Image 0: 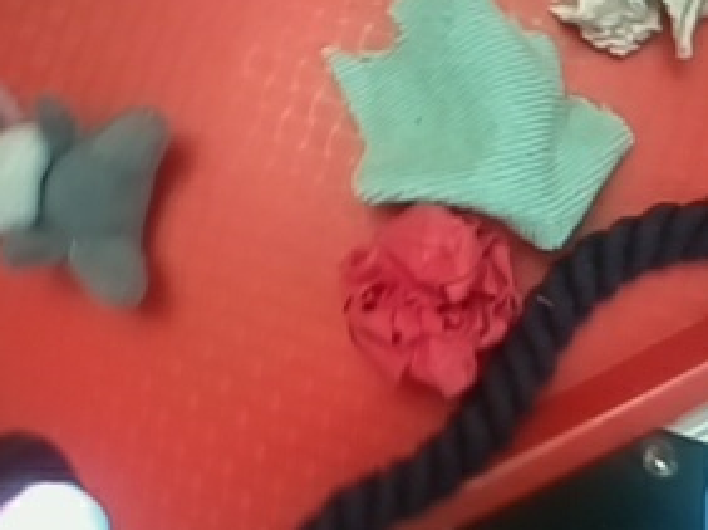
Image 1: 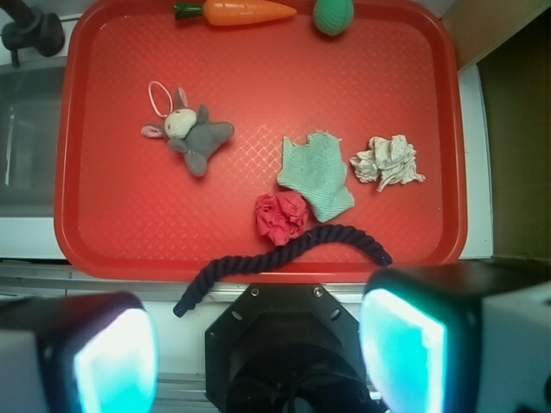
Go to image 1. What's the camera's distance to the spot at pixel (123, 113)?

roughly 28.3 centimeters

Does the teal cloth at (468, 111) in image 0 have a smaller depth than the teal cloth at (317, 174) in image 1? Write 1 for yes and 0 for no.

1

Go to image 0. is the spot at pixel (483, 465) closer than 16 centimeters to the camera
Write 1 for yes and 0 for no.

0

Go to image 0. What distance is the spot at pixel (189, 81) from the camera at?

roughly 26.5 centimeters

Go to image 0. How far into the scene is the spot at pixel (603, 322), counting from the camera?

roughly 24.2 centimeters

